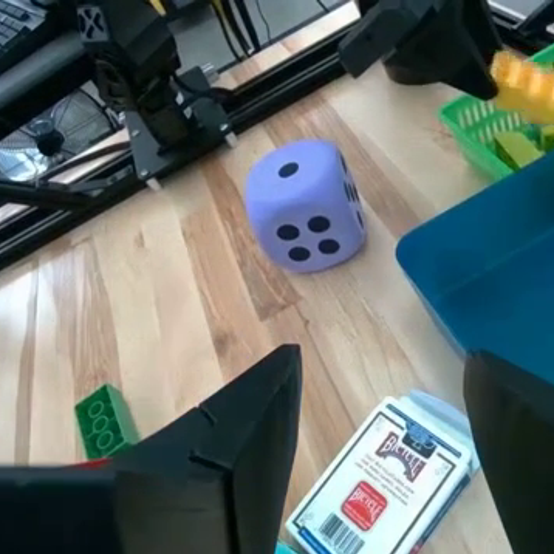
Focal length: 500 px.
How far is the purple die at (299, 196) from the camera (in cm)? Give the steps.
Physical size ≈ 10.2 cm
Edges: (280, 149), (327, 266)
Size in pixels = sqrt((327 - 280)^2 + (266 - 149)^2) = 126 px
Depth = focal length * physical size / size in pixels = 500 * 10.2 / 126 = 40.5 cm
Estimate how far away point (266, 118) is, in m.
0.61
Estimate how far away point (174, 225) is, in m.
0.54
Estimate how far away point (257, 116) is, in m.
0.61
